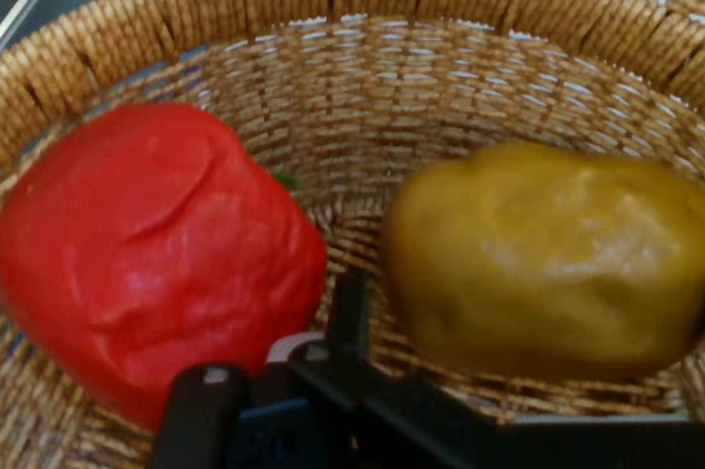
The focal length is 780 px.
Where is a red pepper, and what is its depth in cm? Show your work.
Location: (153, 250)
Endpoints: (50, 354), (258, 165)
Size in the image = √((258 - 50)² + (354 - 165)²) = 281 px
True size ≈ 6.0 cm
Depth = focal length × true size / size in the image = 780 × 6.0 / 281 = 16.7 cm
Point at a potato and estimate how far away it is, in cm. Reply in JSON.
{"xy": [556, 258], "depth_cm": 18.3}
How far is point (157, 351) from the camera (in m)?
0.17
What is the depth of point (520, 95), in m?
0.24
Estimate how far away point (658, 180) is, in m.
0.20
